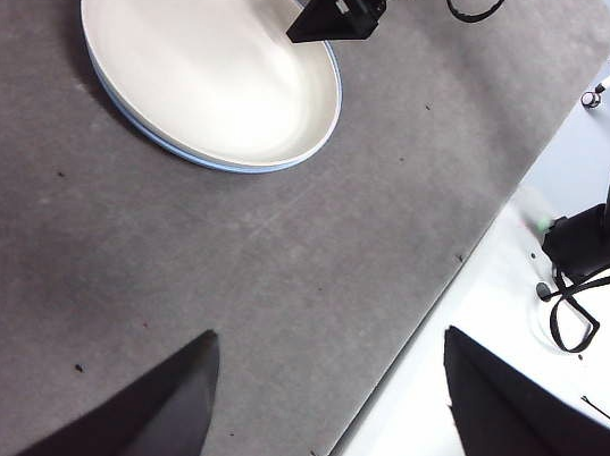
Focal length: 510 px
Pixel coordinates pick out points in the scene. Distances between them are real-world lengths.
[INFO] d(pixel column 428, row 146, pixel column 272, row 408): 0.293 metres
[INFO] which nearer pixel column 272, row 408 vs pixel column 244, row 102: pixel column 272, row 408
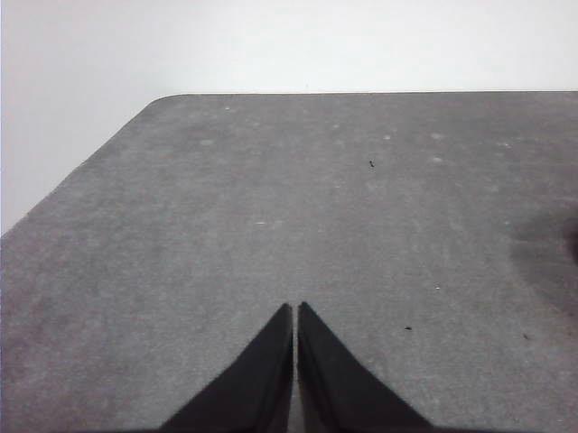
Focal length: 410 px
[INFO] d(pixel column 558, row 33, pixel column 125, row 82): 0.706 metres
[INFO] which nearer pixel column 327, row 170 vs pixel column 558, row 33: pixel column 327, row 170
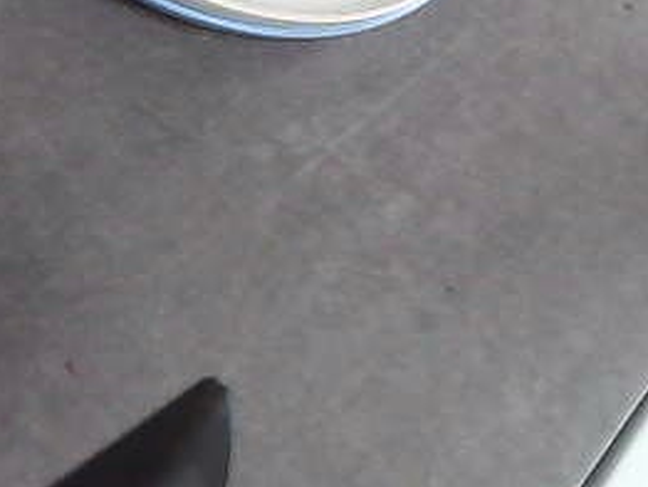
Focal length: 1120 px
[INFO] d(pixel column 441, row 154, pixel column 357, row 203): 0.041 metres
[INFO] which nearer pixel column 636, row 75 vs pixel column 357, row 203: pixel column 357, row 203
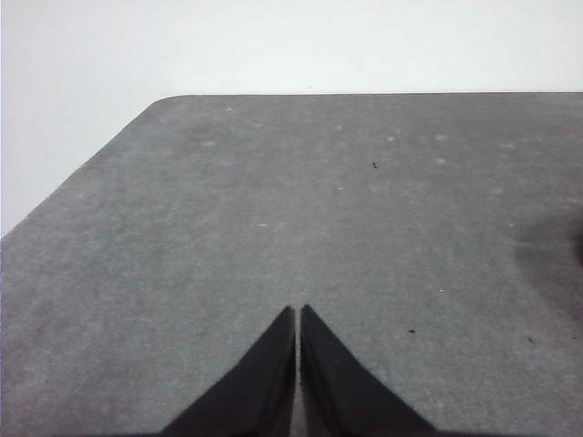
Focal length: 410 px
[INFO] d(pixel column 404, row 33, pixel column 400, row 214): 0.395 metres
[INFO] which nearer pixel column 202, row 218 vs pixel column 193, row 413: pixel column 193, row 413
